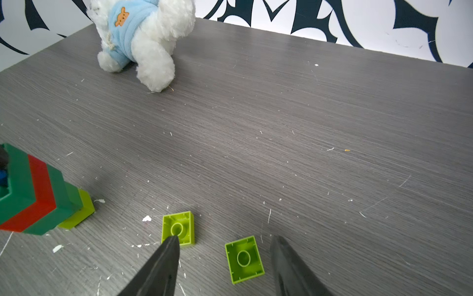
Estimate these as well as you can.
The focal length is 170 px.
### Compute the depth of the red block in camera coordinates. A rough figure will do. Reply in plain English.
The red block has a depth from the camera of 15cm.

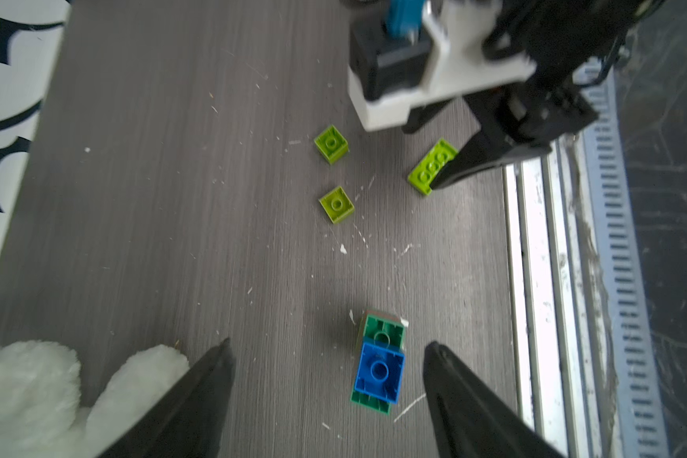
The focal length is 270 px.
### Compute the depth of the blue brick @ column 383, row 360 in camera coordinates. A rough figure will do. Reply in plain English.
The blue brick @ column 383, row 360 has a depth from the camera of 20cm.

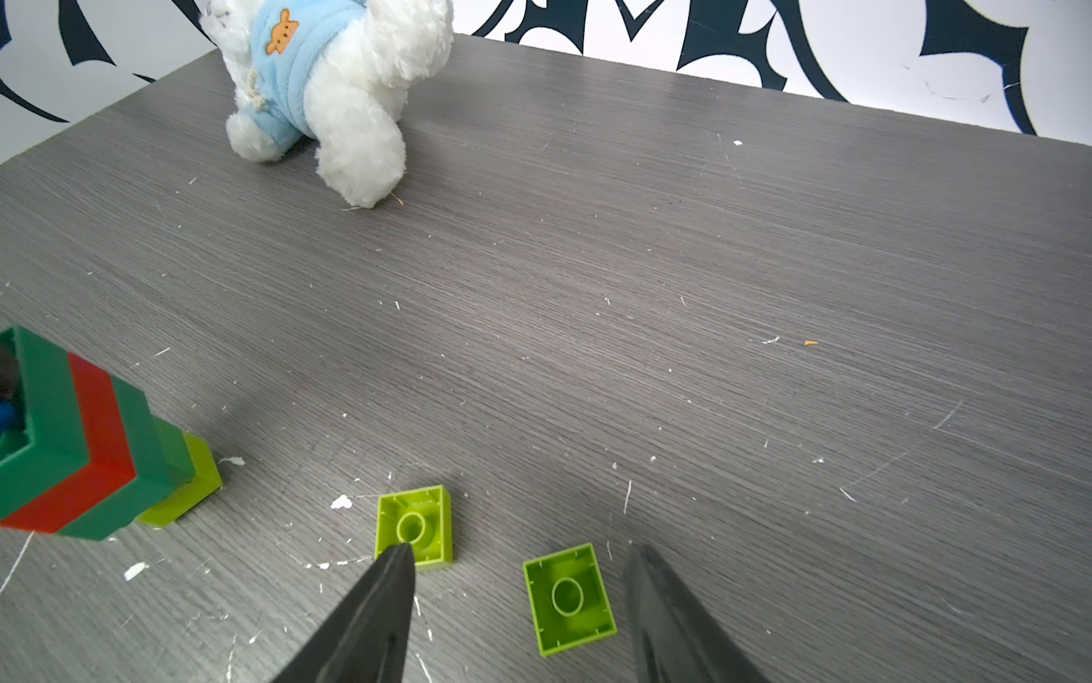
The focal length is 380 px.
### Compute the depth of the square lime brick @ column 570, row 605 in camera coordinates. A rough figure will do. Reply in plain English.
The square lime brick @ column 570, row 605 has a depth from the camera of 16cm.

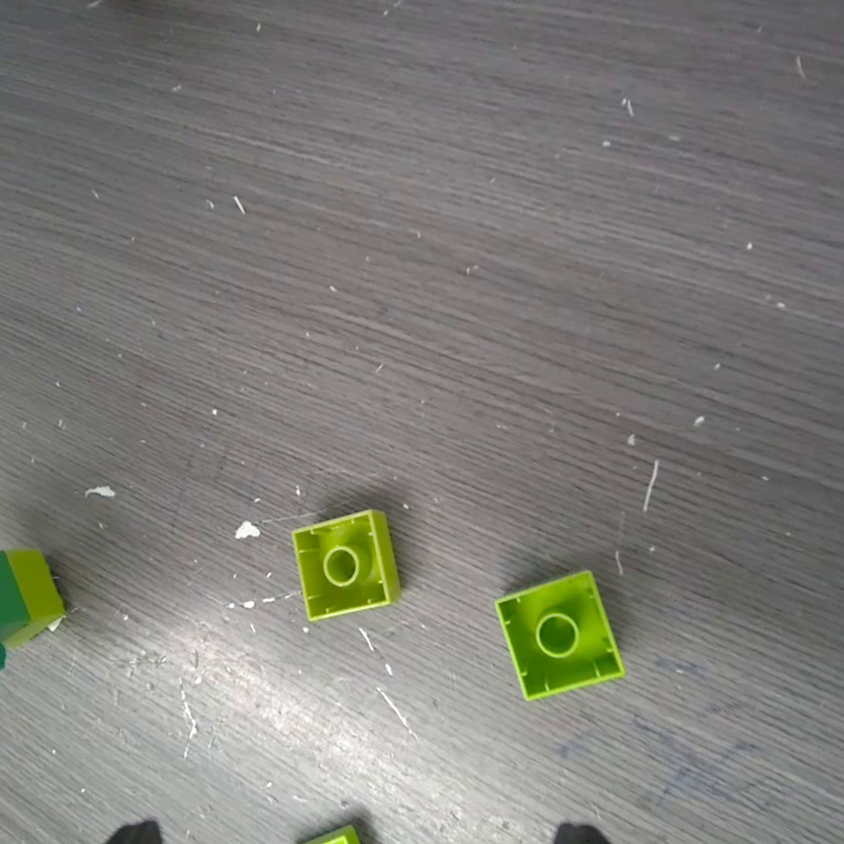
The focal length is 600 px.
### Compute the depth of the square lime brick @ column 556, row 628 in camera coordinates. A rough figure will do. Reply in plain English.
The square lime brick @ column 556, row 628 has a depth from the camera of 19cm.

